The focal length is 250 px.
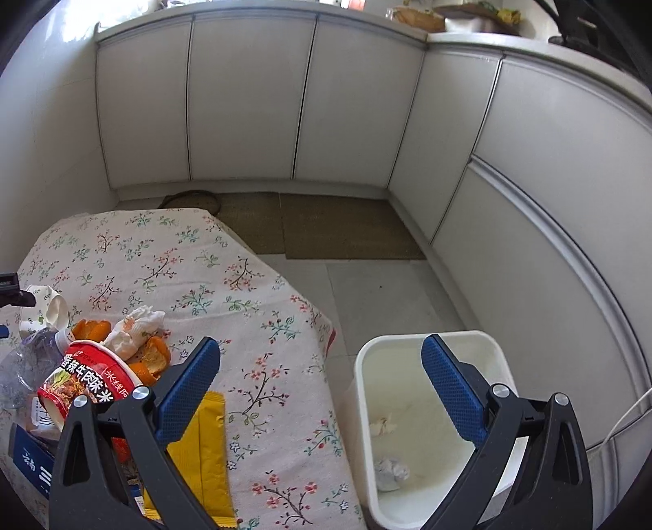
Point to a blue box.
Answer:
(29, 460)

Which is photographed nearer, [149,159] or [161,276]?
[161,276]

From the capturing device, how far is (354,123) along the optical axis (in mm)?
792

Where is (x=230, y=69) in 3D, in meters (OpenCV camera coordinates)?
(-0.289, -0.641, 0.573)

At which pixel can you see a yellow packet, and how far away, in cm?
[203,456], 14.1 cm

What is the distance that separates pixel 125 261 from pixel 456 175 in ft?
2.541

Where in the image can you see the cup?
(41, 306)

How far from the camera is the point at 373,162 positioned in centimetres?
91.8

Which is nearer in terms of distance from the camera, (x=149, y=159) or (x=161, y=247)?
(x=161, y=247)

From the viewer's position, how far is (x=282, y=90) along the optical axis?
2.185ft

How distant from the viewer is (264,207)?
0.900 m

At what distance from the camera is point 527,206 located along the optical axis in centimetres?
38.2

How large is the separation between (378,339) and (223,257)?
0.228 metres

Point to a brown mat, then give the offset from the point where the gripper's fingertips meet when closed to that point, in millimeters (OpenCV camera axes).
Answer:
[326, 228], offset (15, -181, 737)

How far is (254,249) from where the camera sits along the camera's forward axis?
737 mm

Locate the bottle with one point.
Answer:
(29, 362)

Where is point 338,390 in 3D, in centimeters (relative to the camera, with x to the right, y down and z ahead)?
(3.6, 24.7, 47.3)

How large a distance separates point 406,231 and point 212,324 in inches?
33.16

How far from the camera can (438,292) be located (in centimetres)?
72.6

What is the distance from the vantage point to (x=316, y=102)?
0.716m

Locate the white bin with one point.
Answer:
(407, 440)

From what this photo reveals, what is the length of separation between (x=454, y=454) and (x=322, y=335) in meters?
0.318

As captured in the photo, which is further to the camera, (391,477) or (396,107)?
(396,107)
